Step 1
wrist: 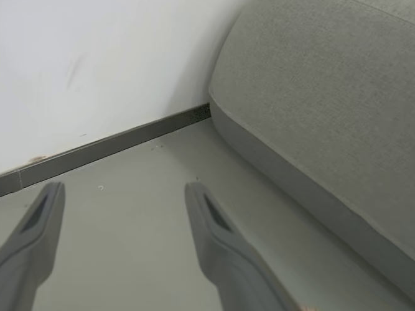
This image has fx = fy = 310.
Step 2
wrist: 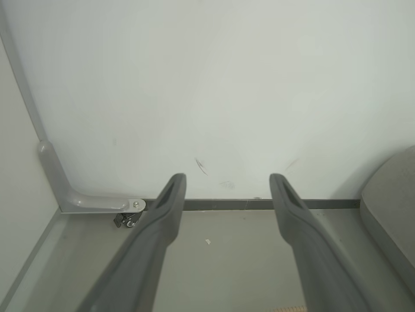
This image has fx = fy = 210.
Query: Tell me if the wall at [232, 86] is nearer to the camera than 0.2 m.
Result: no
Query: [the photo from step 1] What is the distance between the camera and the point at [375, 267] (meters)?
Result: 0.525 m
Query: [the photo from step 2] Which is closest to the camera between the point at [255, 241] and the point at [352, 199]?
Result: the point at [255, 241]
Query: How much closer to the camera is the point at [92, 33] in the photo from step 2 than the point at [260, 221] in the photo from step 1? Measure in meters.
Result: 0.174 m
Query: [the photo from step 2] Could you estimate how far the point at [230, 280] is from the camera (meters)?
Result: 0.508 m
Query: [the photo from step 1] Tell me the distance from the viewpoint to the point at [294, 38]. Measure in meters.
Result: 0.441 m
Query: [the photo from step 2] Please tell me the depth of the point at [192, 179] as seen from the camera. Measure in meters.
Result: 0.595 m
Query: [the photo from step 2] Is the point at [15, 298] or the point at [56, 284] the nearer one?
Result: the point at [15, 298]
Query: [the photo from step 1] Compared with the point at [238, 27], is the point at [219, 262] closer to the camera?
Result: yes
